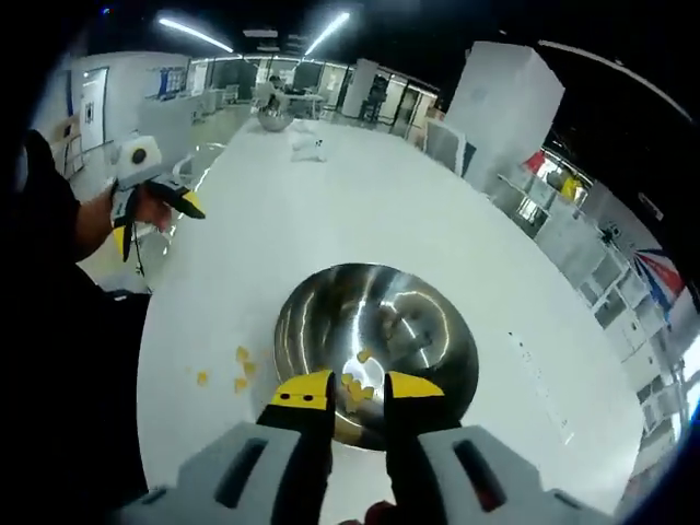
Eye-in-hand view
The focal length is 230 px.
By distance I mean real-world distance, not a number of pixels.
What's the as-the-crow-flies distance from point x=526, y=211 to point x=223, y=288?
~274.0 centimeters

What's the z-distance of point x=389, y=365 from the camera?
~23.8 centimeters

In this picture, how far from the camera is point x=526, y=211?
~203.6 centimeters

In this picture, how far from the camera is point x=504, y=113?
~188.9 centimeters

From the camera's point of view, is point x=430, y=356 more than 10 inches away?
No

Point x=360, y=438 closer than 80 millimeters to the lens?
No

